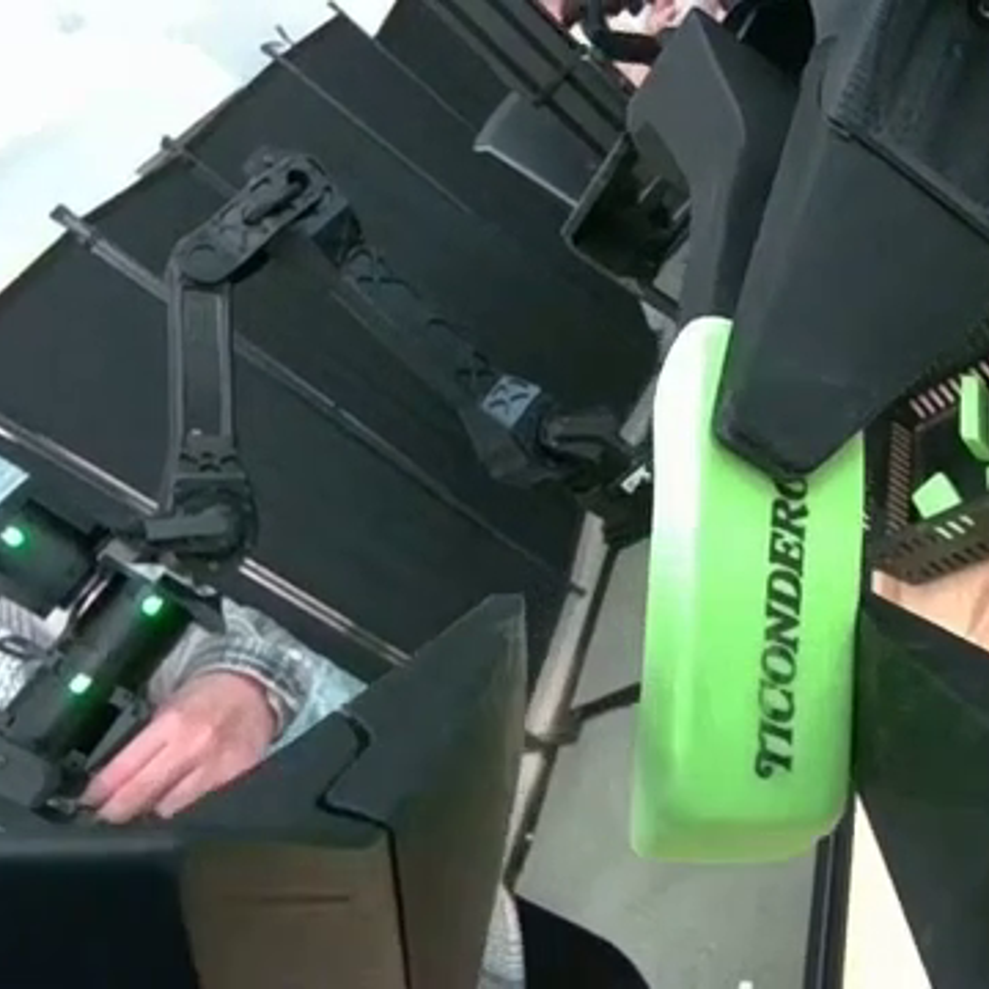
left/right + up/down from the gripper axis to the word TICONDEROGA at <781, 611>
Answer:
0.008m to the right, 0.011m up
